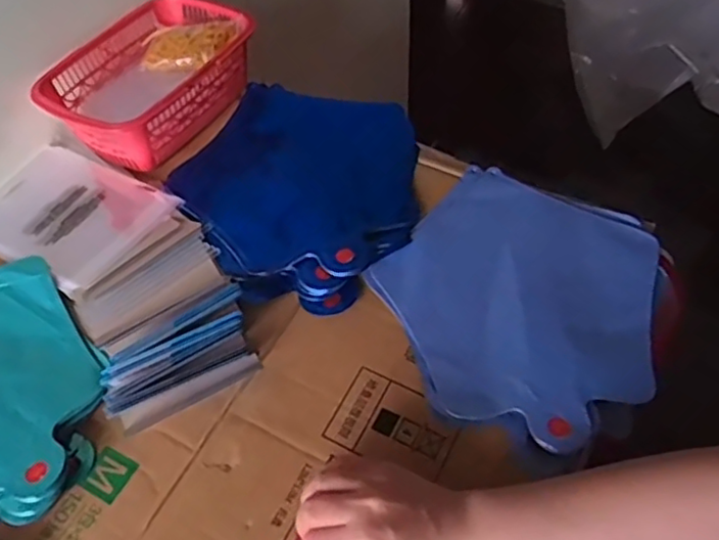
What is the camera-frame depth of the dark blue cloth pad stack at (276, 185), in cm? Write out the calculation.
Opposite edges: (164, 185), (414, 186)
Physical size across the view ≈ 23.9 cm
Size in the image = √((414 - 164)² + (186 - 185)²) = 250 px
Focal length ≈ 660 px
Distance = focal length × physical size / size in the image = 660 × 23.9 / 250 = 63.1 cm
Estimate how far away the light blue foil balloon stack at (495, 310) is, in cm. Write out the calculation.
Opposite edges: (364, 273), (659, 273)
Physical size across the view ≈ 24.8 cm
Size in the image = 659 - 364 = 295 px
Distance = focal length × physical size / size in the image = 660 × 24.8 / 295 = 55.5 cm
